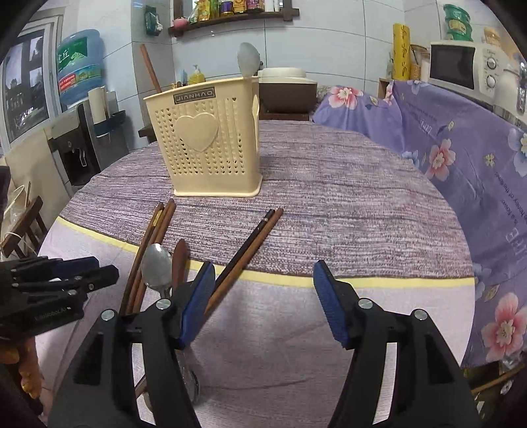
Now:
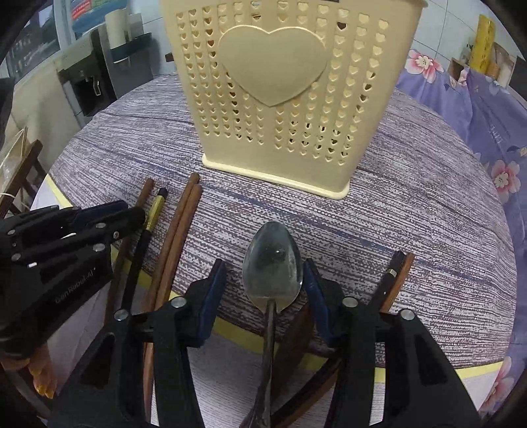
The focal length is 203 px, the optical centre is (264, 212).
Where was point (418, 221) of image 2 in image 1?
[313, 196]
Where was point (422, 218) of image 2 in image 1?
[316, 195]
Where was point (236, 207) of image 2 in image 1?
[193, 210]
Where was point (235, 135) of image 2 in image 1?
[189, 172]
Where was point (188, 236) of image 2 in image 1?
[168, 226]
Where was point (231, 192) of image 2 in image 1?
[190, 204]
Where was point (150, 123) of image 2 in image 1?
[138, 179]
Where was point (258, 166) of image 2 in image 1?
[204, 188]
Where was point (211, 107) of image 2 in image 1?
[175, 158]
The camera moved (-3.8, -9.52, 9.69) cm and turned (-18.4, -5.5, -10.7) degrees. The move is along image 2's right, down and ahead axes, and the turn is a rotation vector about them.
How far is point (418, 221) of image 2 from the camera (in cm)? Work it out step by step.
Match in image 1: (313, 196)
Lens distortion: too large to triangulate
Depth ~ 14.3 cm
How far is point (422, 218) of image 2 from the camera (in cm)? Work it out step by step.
Match in image 1: (316, 195)
Lens distortion: too large to triangulate
Depth ~ 14.4 cm
